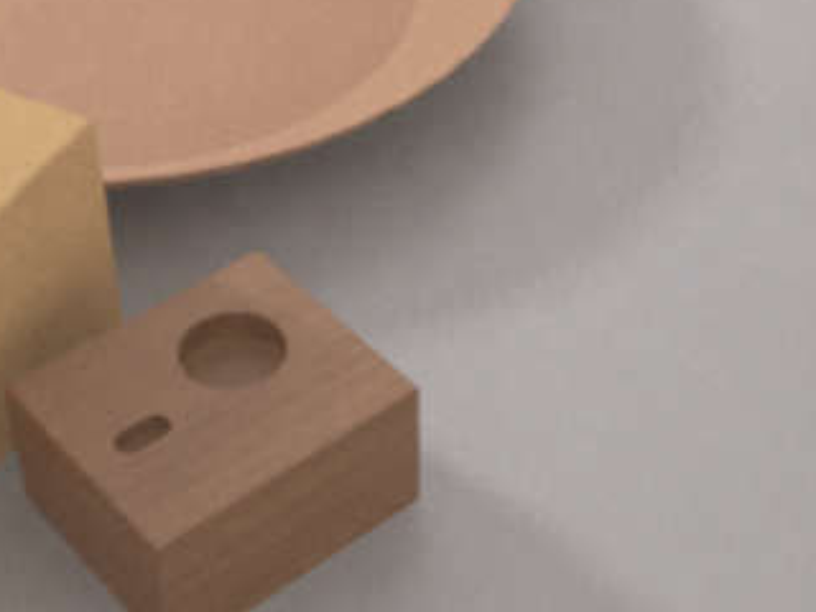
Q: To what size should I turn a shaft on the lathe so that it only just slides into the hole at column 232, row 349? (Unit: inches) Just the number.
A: 1.0
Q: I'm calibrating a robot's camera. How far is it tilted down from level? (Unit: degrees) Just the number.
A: 44
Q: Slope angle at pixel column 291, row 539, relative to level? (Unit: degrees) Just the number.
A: 90
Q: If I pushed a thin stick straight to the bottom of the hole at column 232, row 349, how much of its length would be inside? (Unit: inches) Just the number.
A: 0.3
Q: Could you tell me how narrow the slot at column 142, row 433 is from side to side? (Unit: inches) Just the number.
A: 0.3
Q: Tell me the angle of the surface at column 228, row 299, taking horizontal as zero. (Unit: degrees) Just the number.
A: 2
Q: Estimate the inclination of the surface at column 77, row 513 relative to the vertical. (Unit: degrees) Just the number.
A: 0
